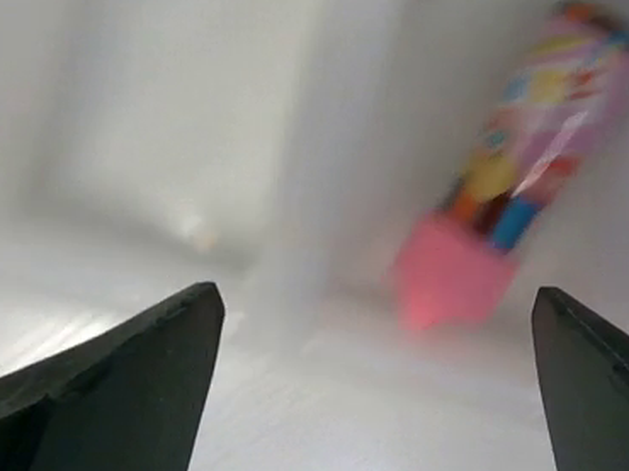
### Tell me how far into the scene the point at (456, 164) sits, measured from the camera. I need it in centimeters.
It's about 26.5 cm away.

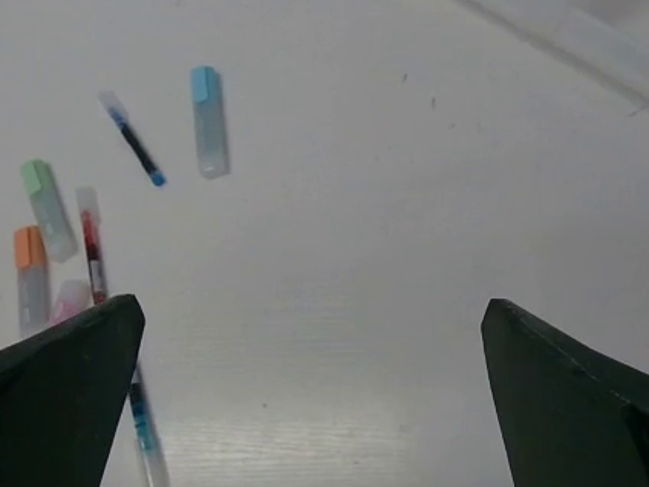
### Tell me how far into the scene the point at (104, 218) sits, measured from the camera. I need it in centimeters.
It's about 53.3 cm away.

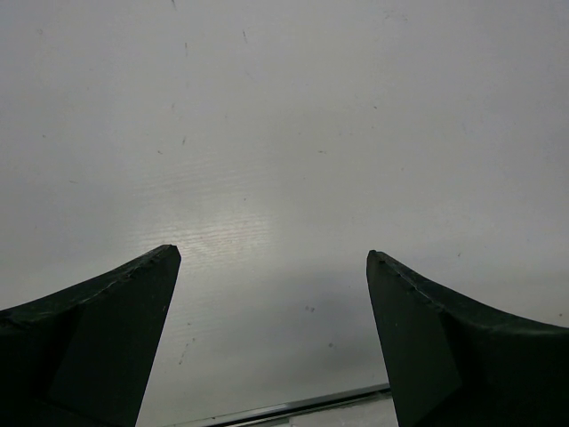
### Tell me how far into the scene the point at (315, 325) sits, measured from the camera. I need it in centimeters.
It's about 33.7 cm away.

